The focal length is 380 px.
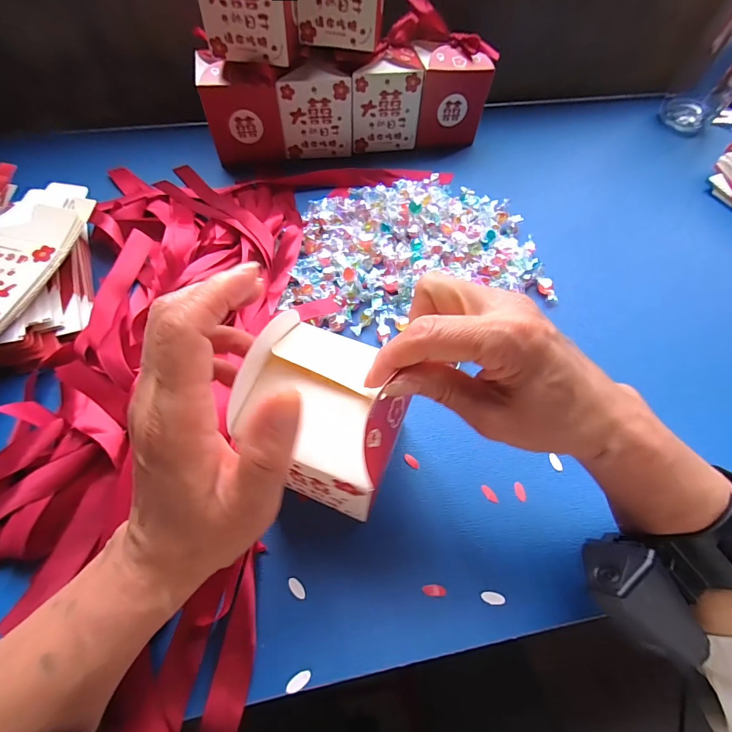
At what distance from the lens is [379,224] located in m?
0.376

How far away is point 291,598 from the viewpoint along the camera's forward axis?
227mm

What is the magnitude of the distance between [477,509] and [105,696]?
0.220 metres

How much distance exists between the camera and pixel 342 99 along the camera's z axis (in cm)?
42.0

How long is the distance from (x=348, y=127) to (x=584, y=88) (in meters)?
0.451

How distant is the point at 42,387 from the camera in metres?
0.289

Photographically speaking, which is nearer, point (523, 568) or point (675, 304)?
point (523, 568)

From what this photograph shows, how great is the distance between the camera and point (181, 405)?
135 mm

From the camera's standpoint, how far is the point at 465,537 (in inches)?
9.81

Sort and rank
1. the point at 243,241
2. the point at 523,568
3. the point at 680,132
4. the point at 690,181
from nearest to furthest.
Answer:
1. the point at 523,568
2. the point at 243,241
3. the point at 690,181
4. the point at 680,132

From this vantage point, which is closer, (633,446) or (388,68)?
(633,446)

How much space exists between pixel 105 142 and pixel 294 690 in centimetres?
68.2

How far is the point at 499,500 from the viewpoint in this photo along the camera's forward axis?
263mm

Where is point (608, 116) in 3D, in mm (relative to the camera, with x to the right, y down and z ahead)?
(399, -410, 618)

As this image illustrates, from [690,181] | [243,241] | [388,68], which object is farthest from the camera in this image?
[690,181]

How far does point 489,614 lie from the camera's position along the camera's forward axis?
0.728ft

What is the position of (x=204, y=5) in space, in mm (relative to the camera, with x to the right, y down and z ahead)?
(-151, -337, 351)

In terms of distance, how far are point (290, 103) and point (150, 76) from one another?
0.214 metres

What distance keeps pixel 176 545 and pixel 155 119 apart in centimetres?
58.2

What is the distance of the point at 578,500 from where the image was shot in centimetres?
25.7

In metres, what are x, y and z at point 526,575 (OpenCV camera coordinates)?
(0.100, 0.131, 0.234)

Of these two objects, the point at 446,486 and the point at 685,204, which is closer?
the point at 446,486

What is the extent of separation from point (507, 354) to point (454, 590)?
6.33 inches
